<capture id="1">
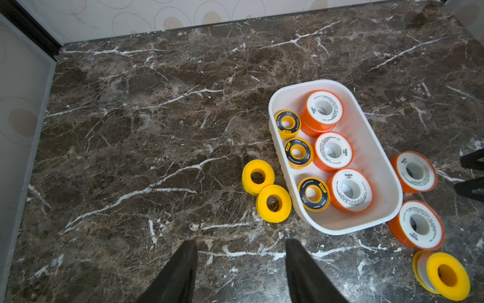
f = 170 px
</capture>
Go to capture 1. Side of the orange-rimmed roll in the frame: right.
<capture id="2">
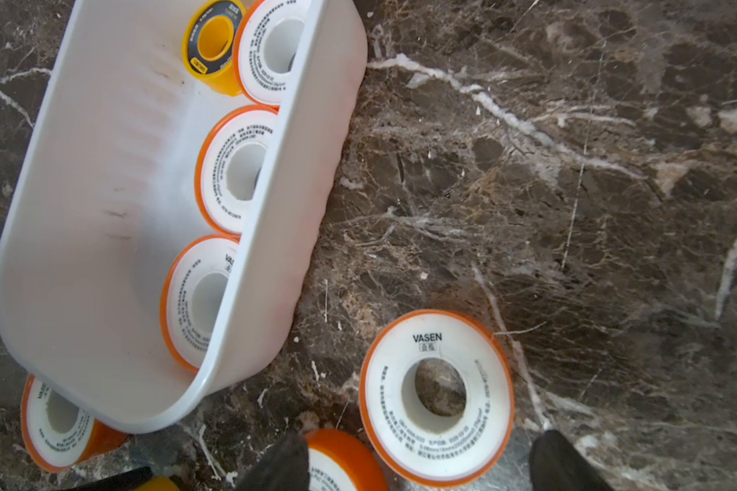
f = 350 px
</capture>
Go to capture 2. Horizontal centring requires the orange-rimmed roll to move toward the right.
